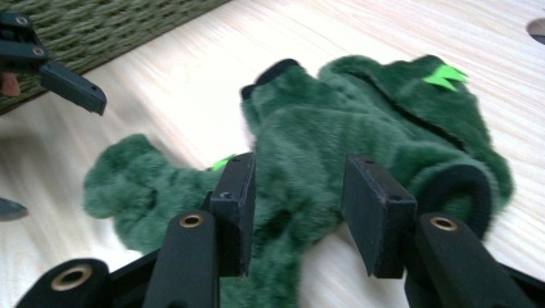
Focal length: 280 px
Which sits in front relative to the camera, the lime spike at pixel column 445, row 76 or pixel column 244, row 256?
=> pixel column 244, row 256
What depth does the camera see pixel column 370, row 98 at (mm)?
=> 199 millimetres
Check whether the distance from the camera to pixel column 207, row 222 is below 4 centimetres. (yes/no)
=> no
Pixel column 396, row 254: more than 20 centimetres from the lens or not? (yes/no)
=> no
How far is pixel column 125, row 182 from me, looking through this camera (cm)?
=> 17.8 centimetres
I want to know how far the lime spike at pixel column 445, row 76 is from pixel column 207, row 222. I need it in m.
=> 0.195 metres
